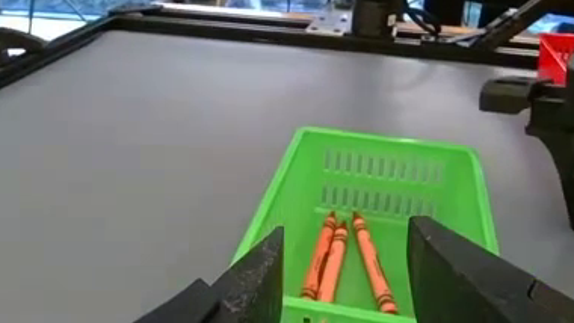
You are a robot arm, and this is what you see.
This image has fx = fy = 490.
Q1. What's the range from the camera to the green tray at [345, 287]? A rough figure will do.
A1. The camera is 27 cm from the green tray at [345, 287].

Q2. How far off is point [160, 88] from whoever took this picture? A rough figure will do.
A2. Somewhere near 51 cm.

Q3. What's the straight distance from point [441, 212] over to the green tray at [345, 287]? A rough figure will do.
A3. About 8 cm, straight-line.

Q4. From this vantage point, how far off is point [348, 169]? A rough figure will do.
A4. Around 32 cm.

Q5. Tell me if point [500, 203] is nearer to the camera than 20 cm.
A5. No

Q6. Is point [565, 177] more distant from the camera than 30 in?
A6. No

